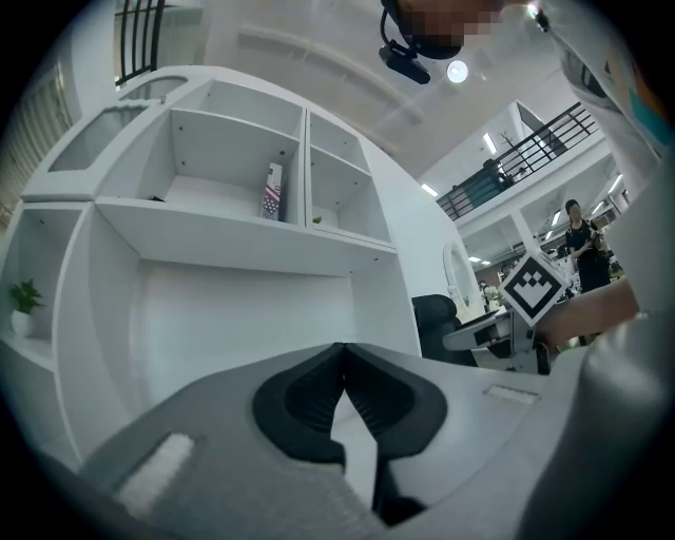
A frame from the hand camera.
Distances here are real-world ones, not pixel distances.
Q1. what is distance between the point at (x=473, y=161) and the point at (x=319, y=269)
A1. 509.8 cm

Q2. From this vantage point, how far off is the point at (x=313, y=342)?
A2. 48.9 cm

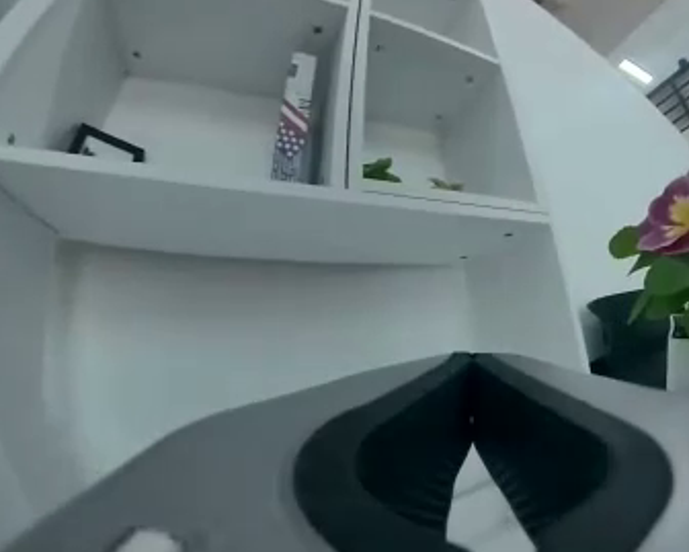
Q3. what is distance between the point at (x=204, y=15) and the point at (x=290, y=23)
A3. 13.7 cm

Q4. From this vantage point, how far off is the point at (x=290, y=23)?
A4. 39.6 cm

